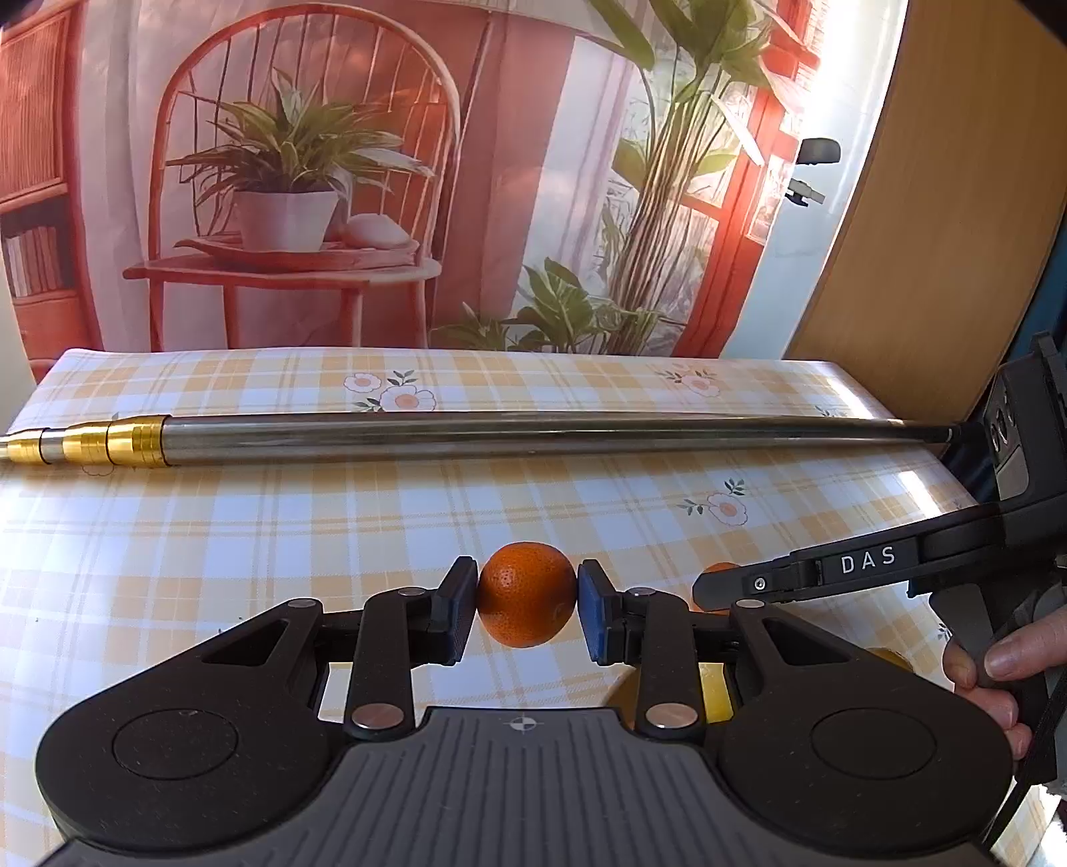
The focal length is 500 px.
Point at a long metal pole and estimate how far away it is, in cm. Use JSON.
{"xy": [146, 441], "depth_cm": 22.3}
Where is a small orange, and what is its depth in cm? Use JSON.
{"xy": [527, 588], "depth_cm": 13.6}
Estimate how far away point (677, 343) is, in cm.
78.1
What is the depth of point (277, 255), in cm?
56.6
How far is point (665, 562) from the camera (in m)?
0.269
